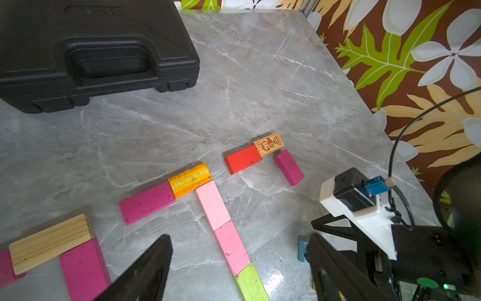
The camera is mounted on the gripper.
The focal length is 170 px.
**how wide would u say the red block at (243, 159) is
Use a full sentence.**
The real-world width of the red block at (243, 159) is close to 29 millimeters.

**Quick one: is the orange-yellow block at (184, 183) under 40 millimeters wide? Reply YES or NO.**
YES

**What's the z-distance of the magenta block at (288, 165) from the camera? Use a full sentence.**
Relative to the camera, the magenta block at (288, 165) sits at a depth of 313 millimeters.

